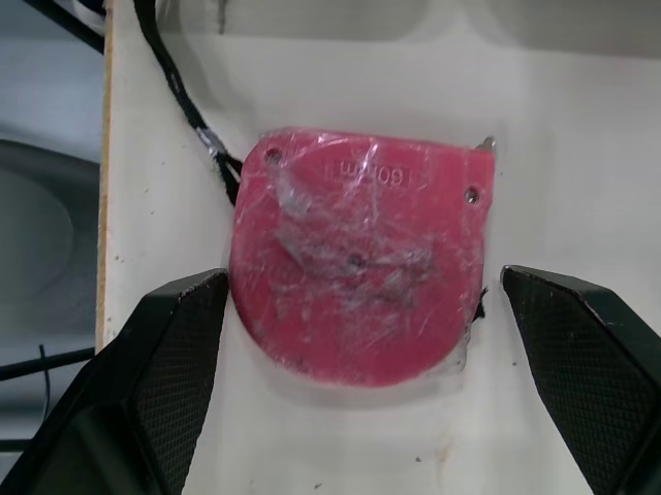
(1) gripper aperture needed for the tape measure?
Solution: Roughly 5.6 cm.
